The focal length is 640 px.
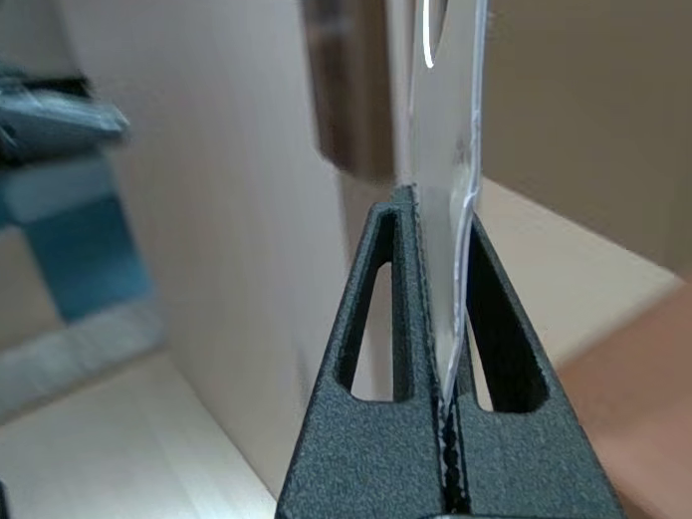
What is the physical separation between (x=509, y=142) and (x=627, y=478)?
2.367ft

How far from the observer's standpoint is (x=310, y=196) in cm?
59.1

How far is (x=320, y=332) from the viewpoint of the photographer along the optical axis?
710mm

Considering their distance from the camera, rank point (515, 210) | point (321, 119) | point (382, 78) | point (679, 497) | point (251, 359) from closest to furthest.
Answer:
point (382, 78) < point (321, 119) < point (679, 497) < point (251, 359) < point (515, 210)

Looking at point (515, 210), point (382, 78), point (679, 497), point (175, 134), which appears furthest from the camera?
point (515, 210)

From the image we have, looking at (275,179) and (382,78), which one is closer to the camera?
(382,78)

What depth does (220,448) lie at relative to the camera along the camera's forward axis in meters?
1.375

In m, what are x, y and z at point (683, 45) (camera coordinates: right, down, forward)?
(0.441, -0.279, 0.820)

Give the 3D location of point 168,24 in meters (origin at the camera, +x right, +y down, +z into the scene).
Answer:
(-0.196, -0.259, 0.708)

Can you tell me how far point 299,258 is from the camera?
2.206ft

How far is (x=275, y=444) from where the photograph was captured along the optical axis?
3.498 ft

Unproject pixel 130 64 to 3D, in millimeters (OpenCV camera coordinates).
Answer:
(-290, -263, 867)

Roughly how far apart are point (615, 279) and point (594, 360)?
0.916 ft

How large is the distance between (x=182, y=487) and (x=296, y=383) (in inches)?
23.16

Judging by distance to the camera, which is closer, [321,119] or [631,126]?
[321,119]

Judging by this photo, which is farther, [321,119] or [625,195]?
[625,195]

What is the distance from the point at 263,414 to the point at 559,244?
553 millimetres

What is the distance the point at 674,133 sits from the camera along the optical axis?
887mm

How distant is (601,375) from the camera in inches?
27.19

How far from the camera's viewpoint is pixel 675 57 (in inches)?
32.84

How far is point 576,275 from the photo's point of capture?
0.964 meters

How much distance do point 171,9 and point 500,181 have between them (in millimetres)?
749

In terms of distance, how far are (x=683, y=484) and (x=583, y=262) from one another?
45.4 centimetres
